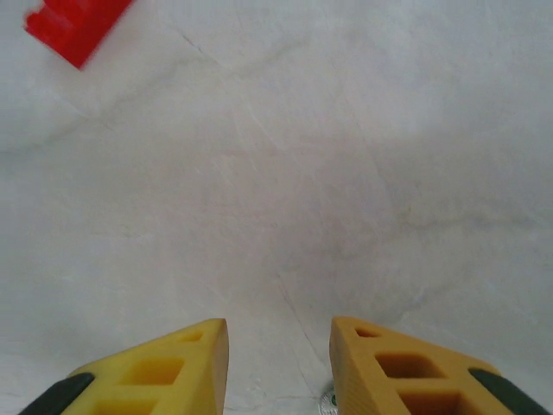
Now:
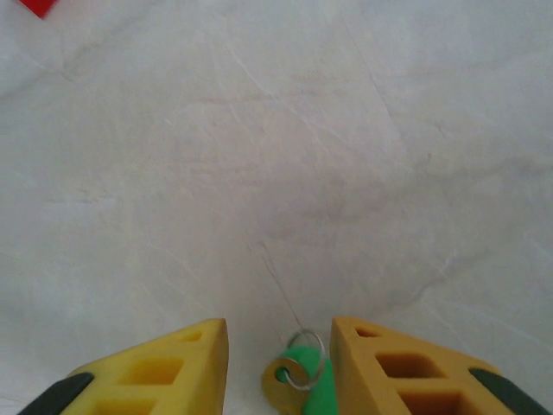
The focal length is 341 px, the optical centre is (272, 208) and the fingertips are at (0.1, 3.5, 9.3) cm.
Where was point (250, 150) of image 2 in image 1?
[267, 198]
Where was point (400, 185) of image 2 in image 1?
[386, 231]
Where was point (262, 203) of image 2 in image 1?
[277, 242]
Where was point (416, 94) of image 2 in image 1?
[399, 157]
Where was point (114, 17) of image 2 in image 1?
[145, 73]
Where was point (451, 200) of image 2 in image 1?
[425, 244]
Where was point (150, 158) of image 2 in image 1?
[183, 201]
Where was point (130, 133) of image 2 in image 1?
[164, 178]
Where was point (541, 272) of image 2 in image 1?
[488, 301]
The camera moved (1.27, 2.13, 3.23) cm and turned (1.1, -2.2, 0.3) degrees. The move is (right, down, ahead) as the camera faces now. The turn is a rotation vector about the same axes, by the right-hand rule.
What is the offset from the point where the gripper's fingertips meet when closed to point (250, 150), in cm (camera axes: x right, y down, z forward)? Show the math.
Match in image 1: (267, 198)
Lens distortion: small
Corrected for the turn = (267, 198) rotated by (-1.1, 2.2, -0.3) degrees = (280, 205)
Shift in y = 205 - 150 = 55 px
Pixels from centre = 205 - 208 = -3 px
Depth = (focal length · move down - pixels from centre · move ahead) / shift = (341 · 2.13 - (-3) · 3.23) / 55 = (726.33 - (-9.69)) / 55 = 736.02 / 55 = 13.4 cm
Right of the camera = (x - centre x) · depth / focal length = (250 - 272) · 13.4 / 341 = -0.9 cm
Down from the camera = (y - centre y) · depth / focal length = (150 - 208) · 13.4 / 341 = -2.3 cm
Offset = (right, down, depth) - fingertips = (-0.9, -2.3, 13.4) - (0.1, 3.5, 9.3) = (-1.0, -5.8, 4.1) cm
If I closed now, would that point be between the fingertips? no
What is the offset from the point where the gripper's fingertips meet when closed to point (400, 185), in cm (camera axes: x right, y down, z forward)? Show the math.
Match in image 1: (386, 231)
Lens distortion: small
Corrected for the turn = (386, 231) rotated by (-1.1, 2.2, -0.3) degrees = (401, 237)
Shift in y = 237 - 185 = 52 px
Pixels from centre = 237 - 208 = 29 px
Depth = (focal length · move down - pixels from centre · move ahead) / shift = (341 · 2.13 - 29 · 3.23) / 52 = (726.33 - 93.67) / 52 = 632.66 / 52 = 12.2 cm
Right of the camera = (x - centre x) · depth / focal length = (400 - 272) · 12.2 / 341 = 4.6 cm
Down from the camera = (y - centre y) · depth / focal length = (185 - 208) · 12.2 / 341 = -0.8 cm
Offset = (right, down, depth) - fingertips = (4.6, -0.8, 12.2) - (0.1, 3.5, 9.3) = (4.5, -4.3, 2.9) cm
If I closed now, would that point be between the fingertips? no
